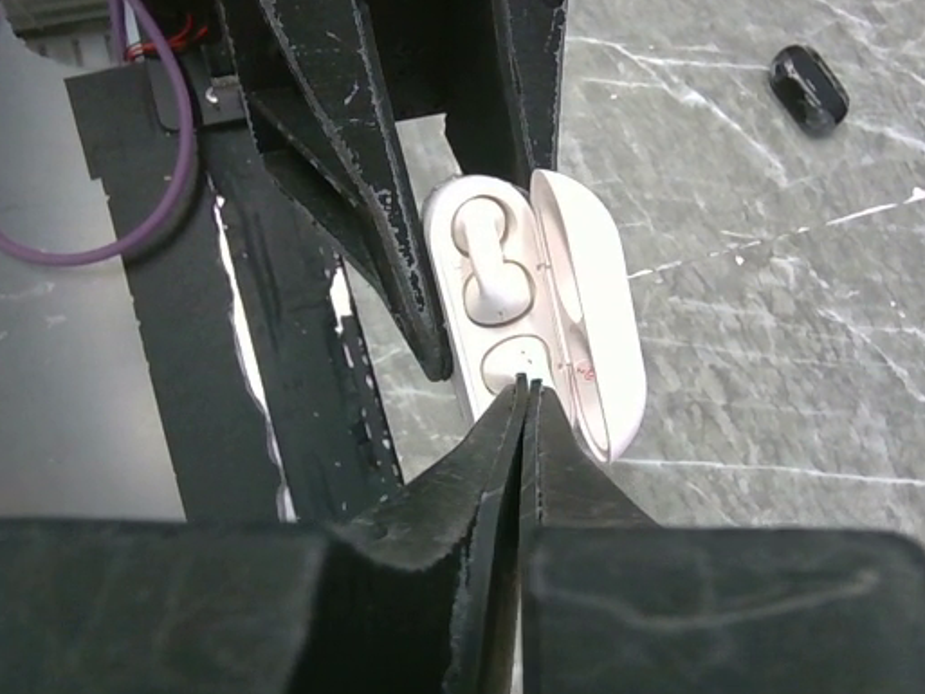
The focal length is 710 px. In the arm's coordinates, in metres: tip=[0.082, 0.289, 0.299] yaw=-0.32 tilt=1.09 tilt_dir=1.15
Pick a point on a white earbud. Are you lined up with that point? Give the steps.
White earbud: at (496, 294)
Where the gripper would land if lowered vertically: (457, 439)
Error right in the image ≈ -0.008 m (measured in the arm's xy plane; from this camera angle, the point appears right of the landing spot)
Error up in the image ≈ 0.021 m
Image right, in the arm's axes = (cos(yaw), sin(yaw)) = (cos(-0.32), sin(-0.32)) = (0.949, -0.315)
Image up, in the arm's axes = (-sin(yaw), cos(yaw)) = (0.315, 0.949)
Move = error right × image right + error up × image up = -0.008 × (0.949, -0.315) + 0.021 × (0.315, 0.949) = (-0.001, 0.022) m
Goal = tip + move = (0.082, 0.289) + (-0.001, 0.022) = (0.081, 0.311) m
Length of the move = √((-0.001)² + 0.022²) = 0.022 m
Lined up (within 0.02 m)? 0.022 ≥ 0.02, so no
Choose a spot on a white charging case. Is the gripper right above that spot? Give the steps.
White charging case: at (577, 336)
Where the gripper would land if lowered vertically: (457, 439)
Error right in the image ≈ 0.010 m
Error up in the image ≈ 0.013 m
Image right, in the arm's axes = (cos(yaw), sin(yaw)) = (cos(-0.32), sin(-0.32)) = (0.949, -0.315)
Image up, in the arm's axes = (-sin(yaw), cos(yaw)) = (0.315, 0.949)
Move = error right × image right + error up × image up = 0.010 × (0.949, -0.315) + 0.013 × (0.315, 0.949) = (0.014, 0.009) m
Goal = tip + move = (0.082, 0.289) + (0.014, 0.009) = (0.096, 0.298) m
Length of the move = √(0.014² + 0.009²) = 0.017 m
Lined up (within 0.02 m)? 0.017 < 0.02, so yes
